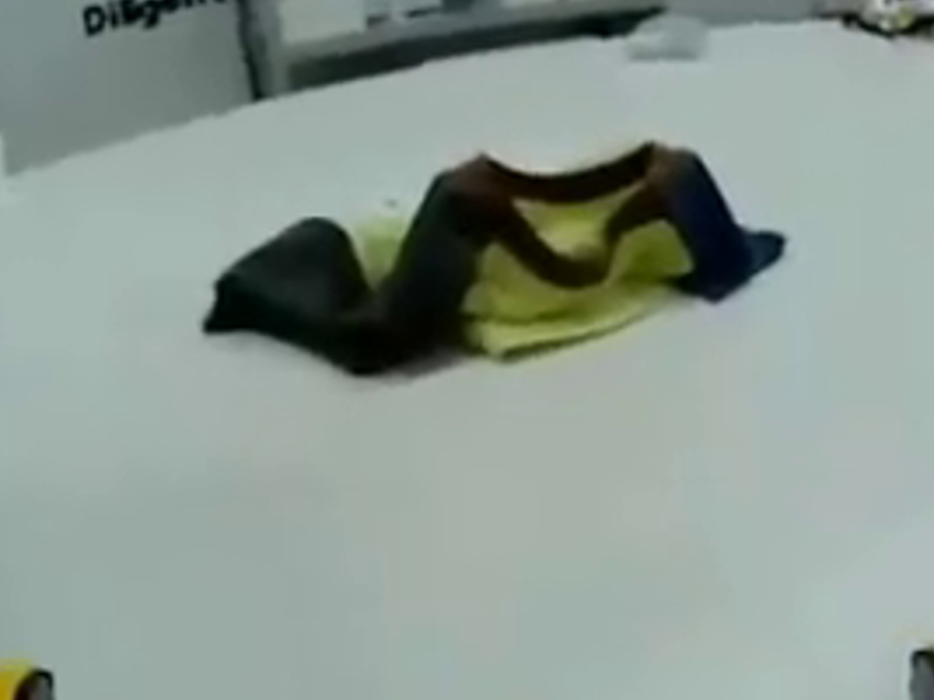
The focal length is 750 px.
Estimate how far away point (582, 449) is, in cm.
30.5
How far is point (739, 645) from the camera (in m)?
0.211
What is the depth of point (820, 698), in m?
0.188
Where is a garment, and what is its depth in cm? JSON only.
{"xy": [515, 260], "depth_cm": 38.1}
